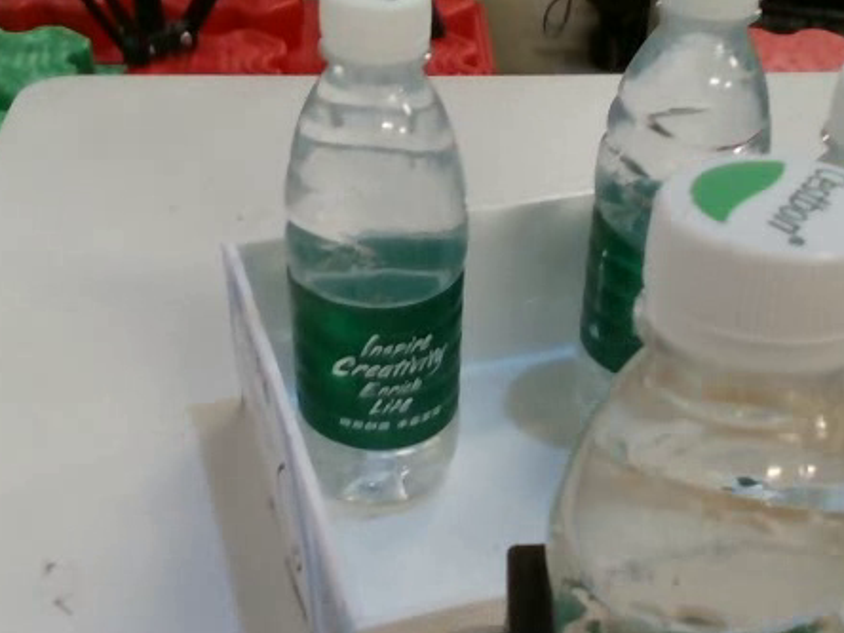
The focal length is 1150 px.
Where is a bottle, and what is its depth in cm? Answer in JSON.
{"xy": [377, 194], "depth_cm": 35.1}
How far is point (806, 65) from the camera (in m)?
0.90
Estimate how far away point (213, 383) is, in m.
0.50
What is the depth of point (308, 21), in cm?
103.6
